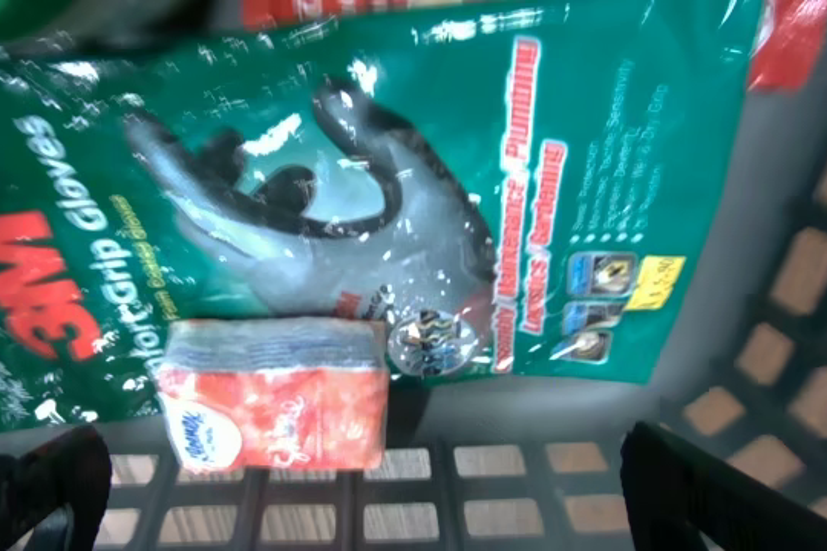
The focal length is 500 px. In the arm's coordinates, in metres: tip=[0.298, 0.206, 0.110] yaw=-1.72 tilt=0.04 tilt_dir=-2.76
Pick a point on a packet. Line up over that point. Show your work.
Packet: pixel (271, 383)
Going straight down, the gripper lands at: (360, 268)
Gap right in the picture ~ -0.028 m
Gap up in the picture ~ -0.030 m
Picture right, in the arm's axes = (cos(yaw), sin(yaw)) = (cos(-1.72), sin(-1.72)) = (-0.149, -0.989)
Picture up, in the arm's axes = (-sin(yaw), cos(yaw)) = (0.989, -0.149)
Move = gap right * picture right + gap up * picture up = -0.028 * (-0.149, -0.989) + (-0.030) * (0.989, -0.149) = (-0.025, 0.032) m
New position = tip + move = (0.298, 0.206) + (-0.025, 0.032) = (0.273, 0.238) m
Distance to move = sqrt((-0.025)**2 + 0.032**2) = 0.041 m
Lined up before moving (within 0.02 m)? 0.041 >= 0.02, so no
